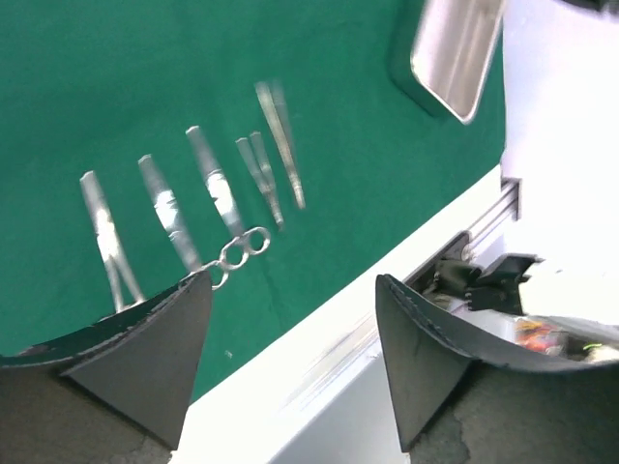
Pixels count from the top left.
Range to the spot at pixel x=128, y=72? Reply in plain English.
Looks like 27.4 cm.
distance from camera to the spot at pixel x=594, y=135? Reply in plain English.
It's about 64.3 cm away.
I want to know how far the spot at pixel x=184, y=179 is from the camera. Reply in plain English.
31.8 cm or so.
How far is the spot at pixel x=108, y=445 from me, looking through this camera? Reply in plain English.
Roughly 7.6 cm from the viewpoint.
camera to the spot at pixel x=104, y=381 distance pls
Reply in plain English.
Close to 7.3 cm.
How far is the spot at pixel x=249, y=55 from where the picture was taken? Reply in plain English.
It's about 33.3 cm away.
